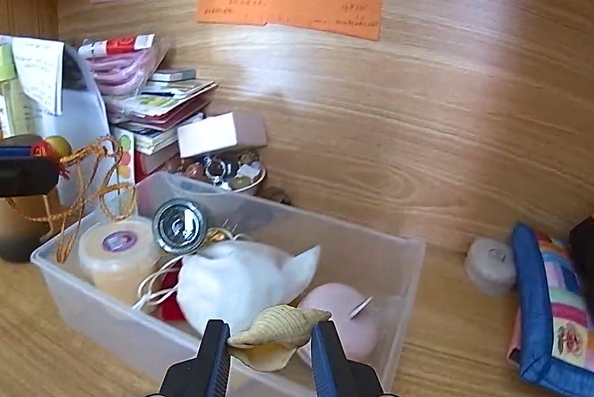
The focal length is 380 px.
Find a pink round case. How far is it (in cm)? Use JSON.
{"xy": [344, 311], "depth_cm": 24.9}
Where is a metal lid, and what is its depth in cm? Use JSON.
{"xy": [180, 225], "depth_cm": 27.1}
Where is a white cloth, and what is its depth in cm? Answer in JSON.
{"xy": [236, 280], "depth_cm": 24.6}
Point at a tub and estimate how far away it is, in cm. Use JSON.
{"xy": [117, 250], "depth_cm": 27.5}
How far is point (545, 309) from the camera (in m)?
0.241
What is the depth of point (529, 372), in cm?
21.9
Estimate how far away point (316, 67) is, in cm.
37.1
